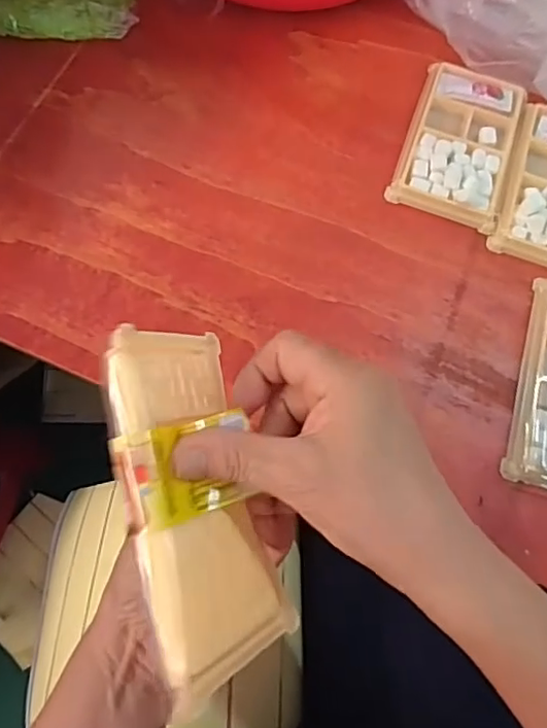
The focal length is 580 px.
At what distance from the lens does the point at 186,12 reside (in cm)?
43.4

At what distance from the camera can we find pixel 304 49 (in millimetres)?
445

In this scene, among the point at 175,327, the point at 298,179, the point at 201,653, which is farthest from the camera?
the point at 298,179

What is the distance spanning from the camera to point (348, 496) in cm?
23.4

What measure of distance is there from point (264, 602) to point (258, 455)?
0.074 m

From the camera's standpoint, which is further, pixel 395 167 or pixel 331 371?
pixel 395 167

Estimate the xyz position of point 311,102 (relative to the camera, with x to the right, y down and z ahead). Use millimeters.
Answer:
(30, -208, 435)

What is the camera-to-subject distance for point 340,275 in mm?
400

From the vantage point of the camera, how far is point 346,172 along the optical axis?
16.52 inches

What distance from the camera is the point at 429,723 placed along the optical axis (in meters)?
0.407

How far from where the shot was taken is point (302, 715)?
432mm

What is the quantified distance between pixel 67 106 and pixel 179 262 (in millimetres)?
159

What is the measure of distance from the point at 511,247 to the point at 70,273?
0.307m

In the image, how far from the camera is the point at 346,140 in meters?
0.426

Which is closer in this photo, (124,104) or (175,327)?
(175,327)

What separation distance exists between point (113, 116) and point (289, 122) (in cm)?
13.6

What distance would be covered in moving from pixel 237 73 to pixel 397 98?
12.9 cm

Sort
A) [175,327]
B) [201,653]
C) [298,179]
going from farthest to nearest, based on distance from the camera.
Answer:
[298,179] → [175,327] → [201,653]

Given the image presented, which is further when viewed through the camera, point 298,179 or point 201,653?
point 298,179

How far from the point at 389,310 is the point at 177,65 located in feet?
0.840

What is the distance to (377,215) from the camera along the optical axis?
1.352 ft

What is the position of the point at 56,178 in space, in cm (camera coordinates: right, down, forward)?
(-15.9, -13.7, 40.4)

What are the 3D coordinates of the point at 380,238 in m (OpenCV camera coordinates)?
(0.076, -0.093, 0.410)
